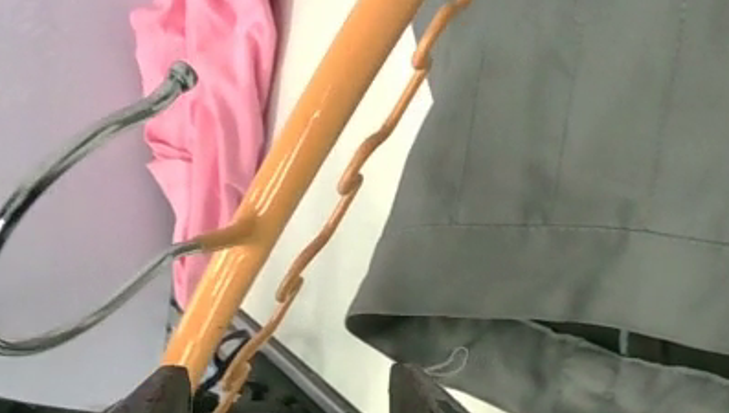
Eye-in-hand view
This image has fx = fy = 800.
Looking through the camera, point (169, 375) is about 13.0 cm away.
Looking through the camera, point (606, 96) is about 32.4 cm away.
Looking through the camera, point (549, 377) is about 34.5 cm away.
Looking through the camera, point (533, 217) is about 33.5 cm away.
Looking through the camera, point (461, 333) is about 37.2 cm away.
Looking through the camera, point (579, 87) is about 33.2 cm away.
